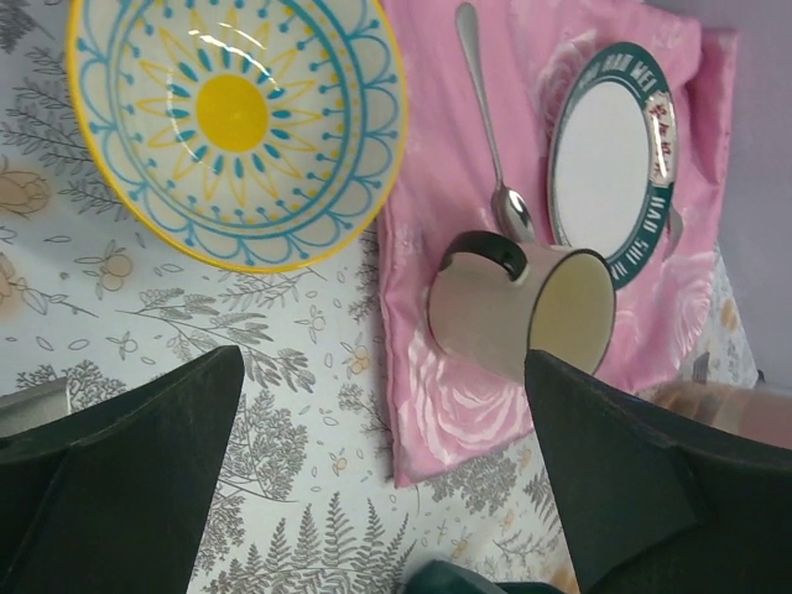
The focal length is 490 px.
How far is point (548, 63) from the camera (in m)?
0.347
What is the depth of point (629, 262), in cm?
44.3
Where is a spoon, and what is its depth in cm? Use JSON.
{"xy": [489, 124], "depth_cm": 32.5}
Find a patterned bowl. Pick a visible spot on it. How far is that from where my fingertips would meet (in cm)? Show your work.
Where the fingertips would meet: pixel (381, 360), depth ≈ 14.9 cm
Patterned bowl: pixel (236, 124), depth ≈ 20.7 cm
Forward = object depth - fingertip depth = 20.7 - 14.9 = 5.8 cm
Right of the fingertips ≈ -6.3 cm
Down from the fingertips ≈ -9.4 cm
Total distance = √(forward² + right² + down²) = √(5.8² + (-6.3)² + (-9.4)²) = 12.7 cm
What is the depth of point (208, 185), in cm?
20.3
